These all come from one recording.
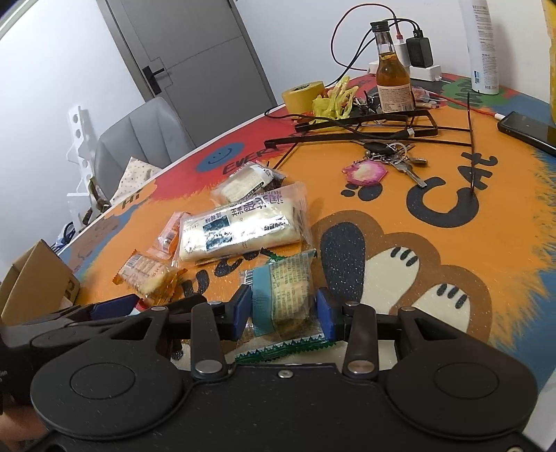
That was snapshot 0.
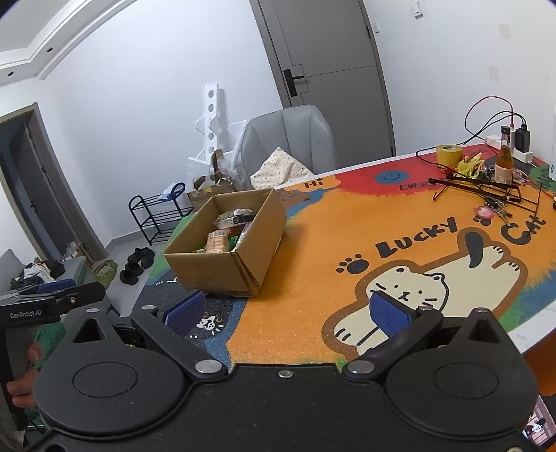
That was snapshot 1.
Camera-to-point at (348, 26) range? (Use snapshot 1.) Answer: ~158.3 cm.
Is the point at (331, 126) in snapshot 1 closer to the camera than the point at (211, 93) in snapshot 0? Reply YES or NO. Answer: NO.
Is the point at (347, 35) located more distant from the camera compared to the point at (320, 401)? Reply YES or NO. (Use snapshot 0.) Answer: YES.
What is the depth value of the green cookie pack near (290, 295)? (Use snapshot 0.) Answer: ~13.3 cm.
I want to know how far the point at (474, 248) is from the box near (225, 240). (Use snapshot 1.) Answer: ~46.3 cm.
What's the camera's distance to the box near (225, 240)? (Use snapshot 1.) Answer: ~50.0 cm.
